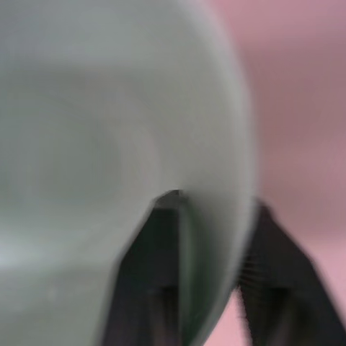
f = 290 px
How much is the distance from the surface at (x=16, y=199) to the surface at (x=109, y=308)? 0.071 metres.
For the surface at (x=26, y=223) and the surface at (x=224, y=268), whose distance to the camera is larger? The surface at (x=26, y=223).
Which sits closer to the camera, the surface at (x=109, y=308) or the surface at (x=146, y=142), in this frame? The surface at (x=109, y=308).
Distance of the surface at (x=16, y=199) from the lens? 0.110 metres.
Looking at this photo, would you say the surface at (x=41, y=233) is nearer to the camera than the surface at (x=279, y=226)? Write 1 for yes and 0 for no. 0
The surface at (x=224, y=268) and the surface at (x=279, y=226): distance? 0.017 metres.
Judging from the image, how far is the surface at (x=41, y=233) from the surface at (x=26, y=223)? 0.007 metres.
